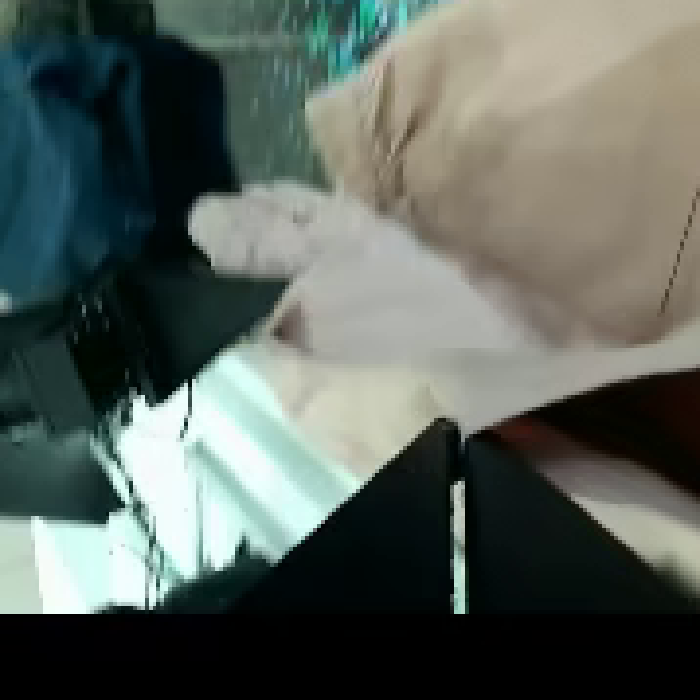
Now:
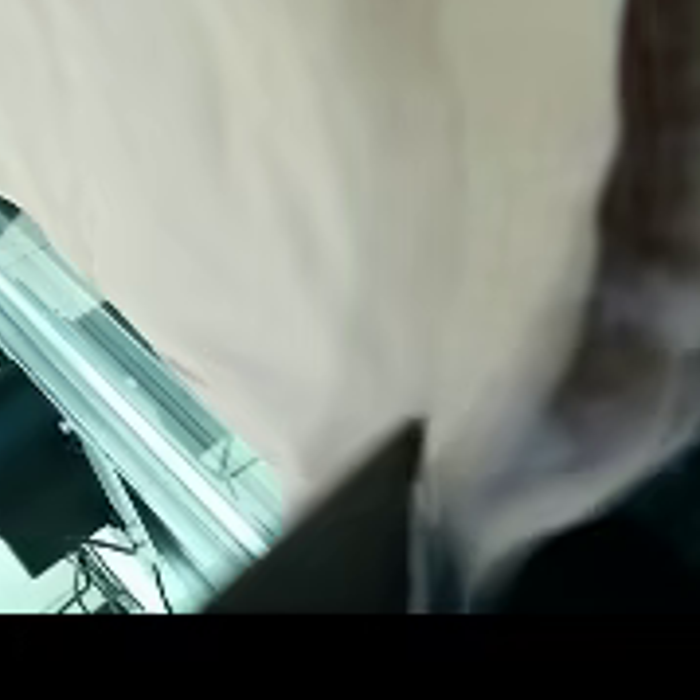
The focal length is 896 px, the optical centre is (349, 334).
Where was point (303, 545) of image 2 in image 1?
on the gripper
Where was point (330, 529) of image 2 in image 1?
on the gripper
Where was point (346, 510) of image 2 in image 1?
on the gripper
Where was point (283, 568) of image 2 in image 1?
on the gripper
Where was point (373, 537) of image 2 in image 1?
on the gripper
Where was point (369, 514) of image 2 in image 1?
on the gripper
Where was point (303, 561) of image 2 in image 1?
on the gripper
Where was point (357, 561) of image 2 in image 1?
on the gripper
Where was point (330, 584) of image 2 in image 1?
on the gripper
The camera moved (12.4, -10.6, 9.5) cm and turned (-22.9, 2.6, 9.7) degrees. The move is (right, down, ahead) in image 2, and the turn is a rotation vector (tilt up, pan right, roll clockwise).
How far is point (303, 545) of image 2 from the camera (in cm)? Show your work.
In image 1: it moves with the camera, so can't triangulate
Depth by eye ~ 11.3 cm
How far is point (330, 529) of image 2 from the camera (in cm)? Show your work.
In image 1: it moves with the camera, so can't triangulate
Depth by eye ~ 11.8 cm
